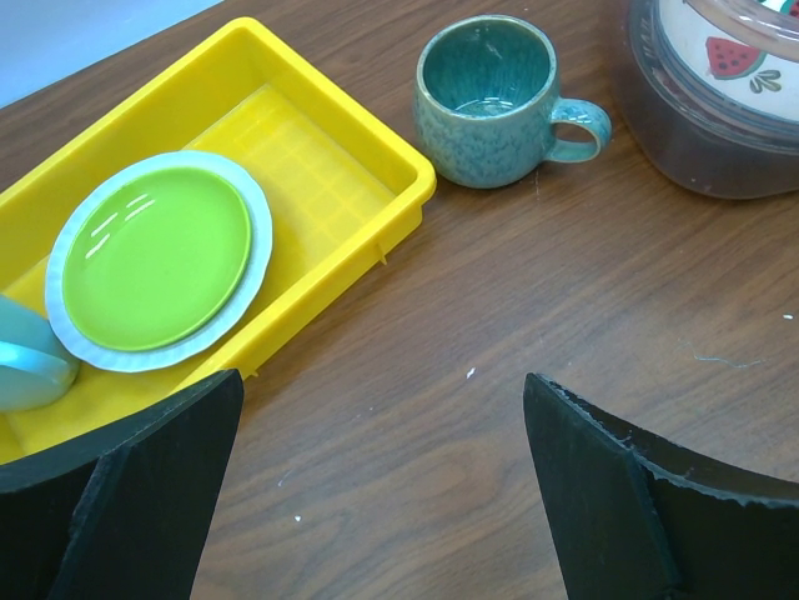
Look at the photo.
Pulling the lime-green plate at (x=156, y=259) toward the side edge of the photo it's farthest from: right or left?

right

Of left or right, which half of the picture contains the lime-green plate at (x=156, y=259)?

left

